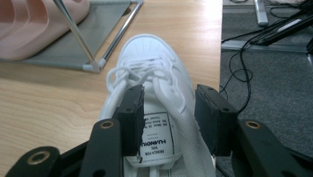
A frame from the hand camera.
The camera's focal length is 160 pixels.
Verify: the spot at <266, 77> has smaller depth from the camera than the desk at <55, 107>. no
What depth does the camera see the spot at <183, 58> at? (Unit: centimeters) Maybe 28.7 cm.
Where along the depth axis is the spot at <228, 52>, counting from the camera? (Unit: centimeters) Maybe 117.2 cm.
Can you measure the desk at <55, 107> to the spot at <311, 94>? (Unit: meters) Just about 1.196 m.
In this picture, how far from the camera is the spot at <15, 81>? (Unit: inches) The depth is 12.2 in.
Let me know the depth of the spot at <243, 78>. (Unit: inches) The depth is 40.0 in.
